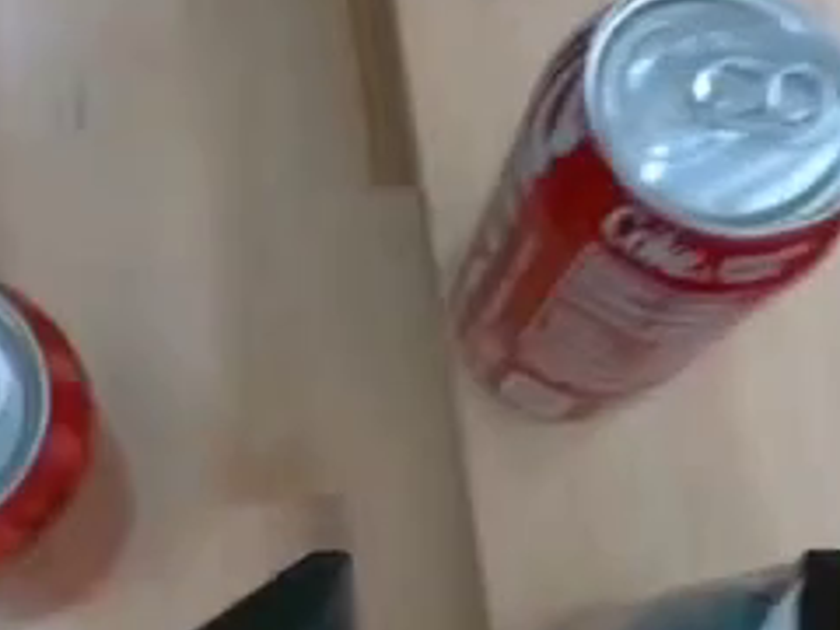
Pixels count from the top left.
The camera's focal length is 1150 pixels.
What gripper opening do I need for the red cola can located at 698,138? about 5.9 centimetres
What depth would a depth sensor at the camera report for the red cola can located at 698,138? about 20.1 centimetres
